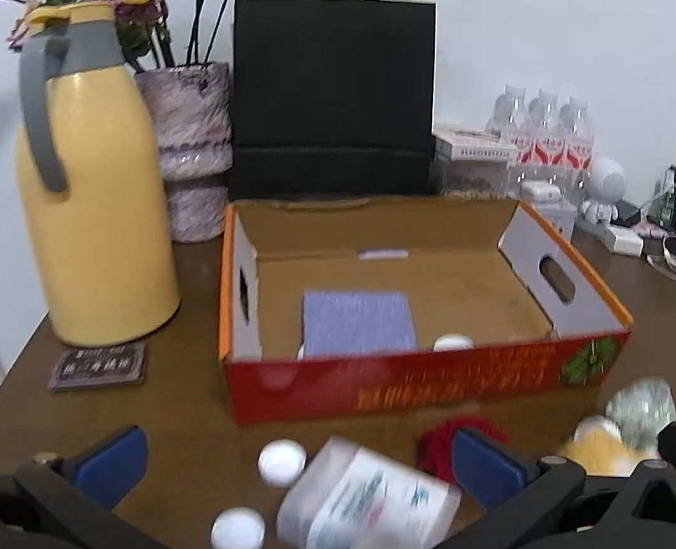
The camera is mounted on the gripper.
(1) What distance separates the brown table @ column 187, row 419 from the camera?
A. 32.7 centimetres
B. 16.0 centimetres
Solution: A. 32.7 centimetres
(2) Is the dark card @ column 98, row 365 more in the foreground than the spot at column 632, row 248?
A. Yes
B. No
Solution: A. Yes
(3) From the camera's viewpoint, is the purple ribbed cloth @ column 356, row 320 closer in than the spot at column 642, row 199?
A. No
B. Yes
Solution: B. Yes
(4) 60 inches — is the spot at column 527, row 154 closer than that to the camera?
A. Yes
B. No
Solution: A. Yes
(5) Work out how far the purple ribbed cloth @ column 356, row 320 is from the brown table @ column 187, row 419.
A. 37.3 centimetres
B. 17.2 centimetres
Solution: B. 17.2 centimetres
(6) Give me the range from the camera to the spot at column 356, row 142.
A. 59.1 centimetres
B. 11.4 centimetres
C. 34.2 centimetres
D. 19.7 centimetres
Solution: A. 59.1 centimetres
